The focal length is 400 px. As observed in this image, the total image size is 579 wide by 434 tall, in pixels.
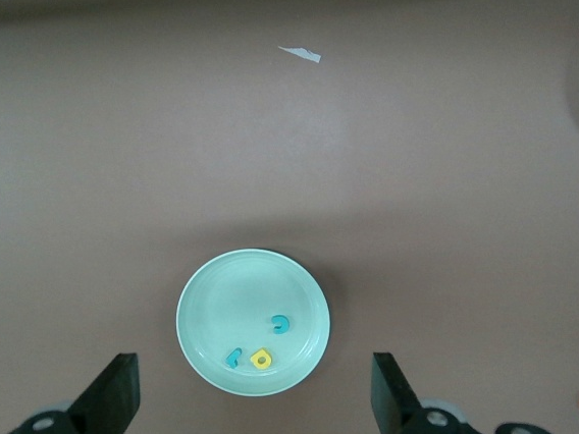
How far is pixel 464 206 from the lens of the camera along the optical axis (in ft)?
1.70

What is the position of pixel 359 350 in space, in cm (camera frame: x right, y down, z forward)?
(9.5, 18.2, 54.0)

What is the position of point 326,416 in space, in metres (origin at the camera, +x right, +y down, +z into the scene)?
(0.051, 0.277, 0.551)

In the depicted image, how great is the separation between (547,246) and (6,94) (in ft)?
2.42

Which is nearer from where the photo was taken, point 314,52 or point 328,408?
point 314,52

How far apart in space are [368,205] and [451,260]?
13.2 cm

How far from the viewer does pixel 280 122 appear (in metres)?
0.51

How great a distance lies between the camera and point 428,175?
513mm

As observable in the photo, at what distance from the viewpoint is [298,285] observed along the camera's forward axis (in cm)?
52.2

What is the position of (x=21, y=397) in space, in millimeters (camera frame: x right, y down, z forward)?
(-379, 256, 550)

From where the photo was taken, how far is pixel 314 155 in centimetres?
51.1

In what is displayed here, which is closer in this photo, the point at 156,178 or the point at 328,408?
the point at 156,178

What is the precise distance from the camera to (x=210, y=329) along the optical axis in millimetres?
532

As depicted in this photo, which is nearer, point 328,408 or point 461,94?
point 461,94

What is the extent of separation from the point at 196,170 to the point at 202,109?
79 mm

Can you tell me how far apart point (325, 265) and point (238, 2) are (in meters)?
0.35

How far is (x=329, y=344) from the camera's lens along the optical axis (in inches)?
21.22

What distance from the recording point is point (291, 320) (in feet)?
1.74

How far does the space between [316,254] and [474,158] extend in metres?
0.24

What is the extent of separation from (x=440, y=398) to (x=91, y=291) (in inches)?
19.74

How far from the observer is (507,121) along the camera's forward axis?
0.51 meters
